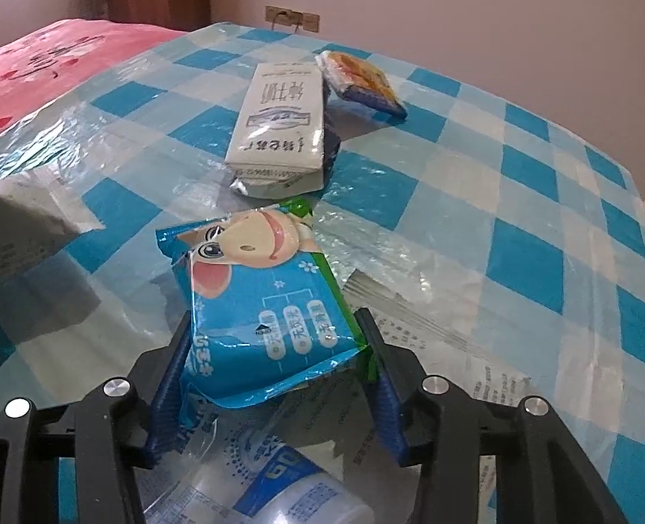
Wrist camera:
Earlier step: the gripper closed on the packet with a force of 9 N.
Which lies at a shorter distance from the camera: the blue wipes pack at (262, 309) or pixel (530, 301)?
The blue wipes pack at (262, 309).

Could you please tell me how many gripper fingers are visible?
Two fingers

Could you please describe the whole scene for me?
A black two-fingered gripper is around a blue packet with a cartoon animal face on it, above a table with a blue and white checked cover. A white box and several other packages lie on the table. A pink patterned surface is in the top left corner, and a plain wall is behind the table.

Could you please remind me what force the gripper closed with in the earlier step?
The gripper closed with a force of 9 N.

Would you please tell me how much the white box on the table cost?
I'm sorry, but the photo can't tell me what the box cost.

